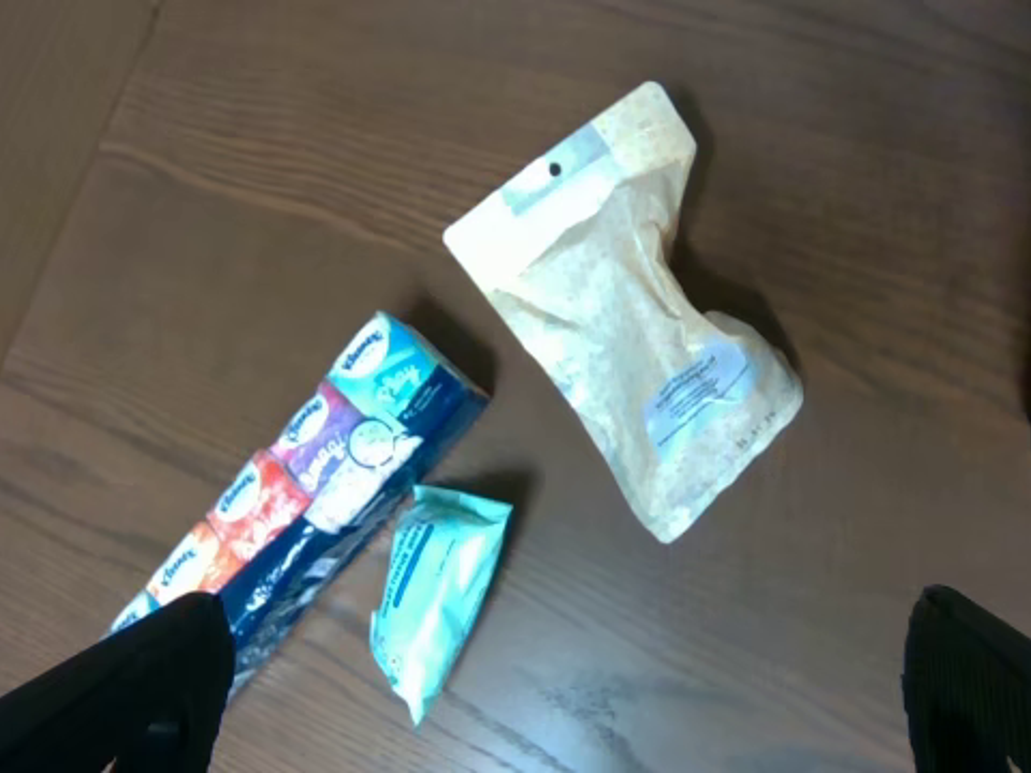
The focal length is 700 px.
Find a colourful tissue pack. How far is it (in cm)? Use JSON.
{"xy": [318, 490], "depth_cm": 38.6}
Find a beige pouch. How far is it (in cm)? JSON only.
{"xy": [679, 387], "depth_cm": 36.0}
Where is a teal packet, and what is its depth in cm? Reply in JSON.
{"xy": [452, 527], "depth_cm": 37.5}
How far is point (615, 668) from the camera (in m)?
0.39
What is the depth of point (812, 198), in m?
0.41
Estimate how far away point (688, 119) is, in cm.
43.8
